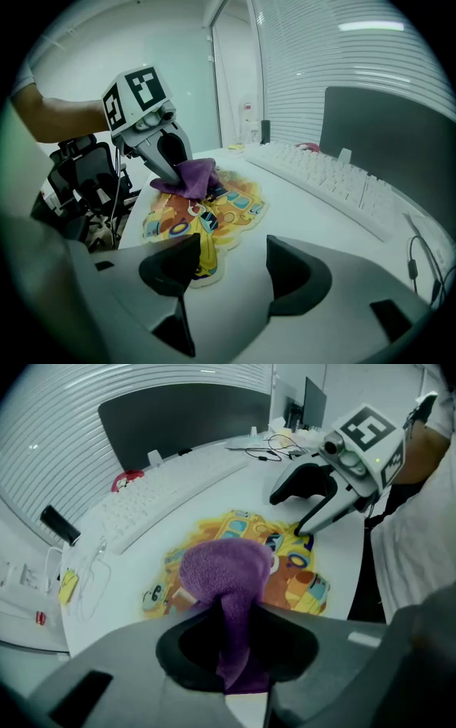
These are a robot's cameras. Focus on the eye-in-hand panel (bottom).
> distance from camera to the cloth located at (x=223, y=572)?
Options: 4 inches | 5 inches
4 inches
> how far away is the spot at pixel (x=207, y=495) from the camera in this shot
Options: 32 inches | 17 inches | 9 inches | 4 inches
9 inches
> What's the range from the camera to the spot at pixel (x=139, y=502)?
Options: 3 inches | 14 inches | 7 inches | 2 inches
7 inches
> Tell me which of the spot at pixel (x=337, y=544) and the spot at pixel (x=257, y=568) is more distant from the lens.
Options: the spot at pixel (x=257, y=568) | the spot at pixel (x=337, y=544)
the spot at pixel (x=337, y=544)
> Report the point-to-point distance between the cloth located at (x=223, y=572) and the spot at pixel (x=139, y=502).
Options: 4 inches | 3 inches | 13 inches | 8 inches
8 inches
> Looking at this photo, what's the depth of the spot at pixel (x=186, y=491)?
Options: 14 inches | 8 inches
8 inches
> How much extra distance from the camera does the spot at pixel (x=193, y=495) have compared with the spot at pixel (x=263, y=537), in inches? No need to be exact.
2 inches.
